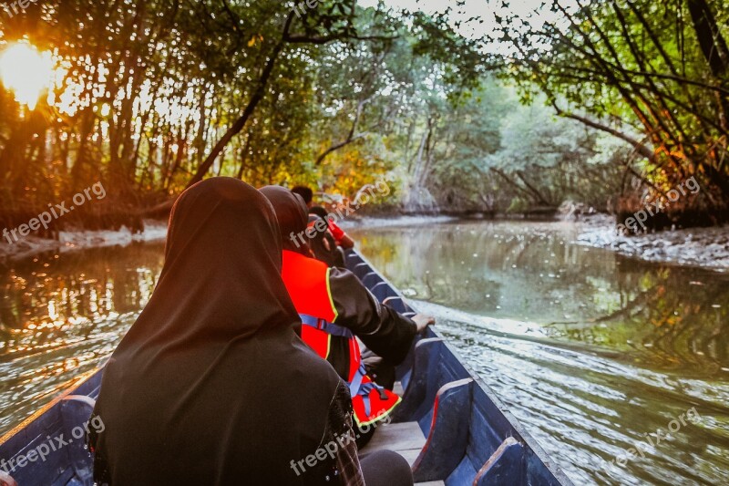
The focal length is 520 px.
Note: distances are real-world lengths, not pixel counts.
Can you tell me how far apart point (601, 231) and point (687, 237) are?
7482 mm

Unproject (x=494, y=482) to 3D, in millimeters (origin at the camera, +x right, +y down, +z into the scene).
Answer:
(493, 910, 1959)

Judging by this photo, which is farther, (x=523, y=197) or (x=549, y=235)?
(x=523, y=197)

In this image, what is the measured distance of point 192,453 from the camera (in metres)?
1.14

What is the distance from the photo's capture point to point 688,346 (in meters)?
5.84

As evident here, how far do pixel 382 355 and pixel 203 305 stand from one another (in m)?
1.91

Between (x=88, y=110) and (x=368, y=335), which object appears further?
(x=88, y=110)

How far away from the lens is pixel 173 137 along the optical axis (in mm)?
14727

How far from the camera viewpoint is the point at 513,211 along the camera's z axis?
36.5 m

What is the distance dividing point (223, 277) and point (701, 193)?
13.8 m

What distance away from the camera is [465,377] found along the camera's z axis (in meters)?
2.85

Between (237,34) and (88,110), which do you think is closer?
(237,34)

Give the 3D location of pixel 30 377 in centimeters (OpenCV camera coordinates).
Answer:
(-308, 124, 476)

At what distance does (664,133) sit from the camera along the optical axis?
11523mm

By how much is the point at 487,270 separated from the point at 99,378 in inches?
373

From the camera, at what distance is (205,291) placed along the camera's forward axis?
125 centimetres

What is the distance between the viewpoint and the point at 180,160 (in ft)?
49.3

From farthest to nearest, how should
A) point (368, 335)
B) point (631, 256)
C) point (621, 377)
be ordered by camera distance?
point (631, 256), point (621, 377), point (368, 335)

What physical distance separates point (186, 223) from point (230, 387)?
460 millimetres

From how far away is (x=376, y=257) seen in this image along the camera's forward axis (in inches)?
557

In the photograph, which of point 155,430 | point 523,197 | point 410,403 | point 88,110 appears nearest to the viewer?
point 155,430

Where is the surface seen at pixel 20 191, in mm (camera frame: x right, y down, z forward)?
(-6905, -1024, 10352)

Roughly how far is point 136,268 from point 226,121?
256 inches
